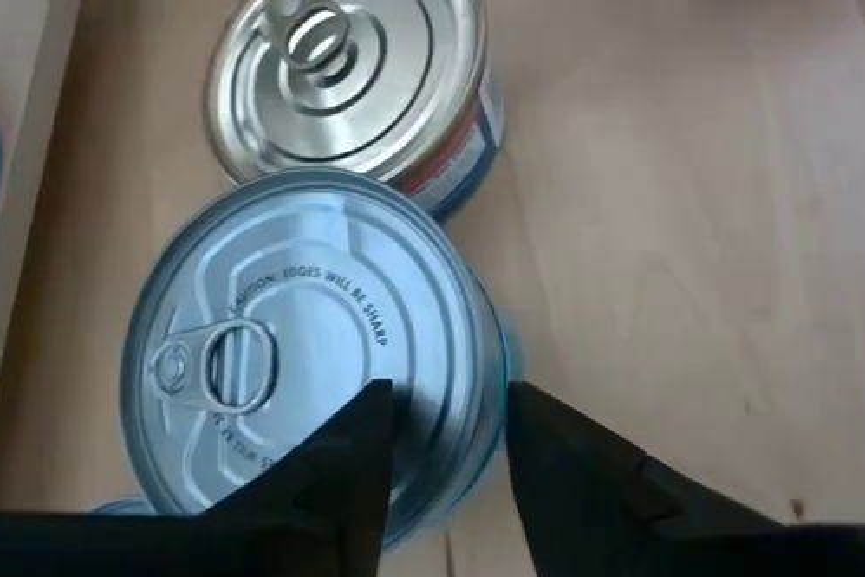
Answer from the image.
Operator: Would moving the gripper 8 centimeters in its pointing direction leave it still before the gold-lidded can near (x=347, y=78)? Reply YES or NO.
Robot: NO
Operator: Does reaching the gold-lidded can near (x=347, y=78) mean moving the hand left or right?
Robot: Left
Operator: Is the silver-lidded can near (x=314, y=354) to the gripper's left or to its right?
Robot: Left
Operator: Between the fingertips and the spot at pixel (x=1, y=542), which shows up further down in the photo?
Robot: The spot at pixel (x=1, y=542)
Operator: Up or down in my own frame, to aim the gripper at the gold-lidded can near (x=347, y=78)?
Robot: Up
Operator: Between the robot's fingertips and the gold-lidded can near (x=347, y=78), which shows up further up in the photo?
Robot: The gold-lidded can near (x=347, y=78)
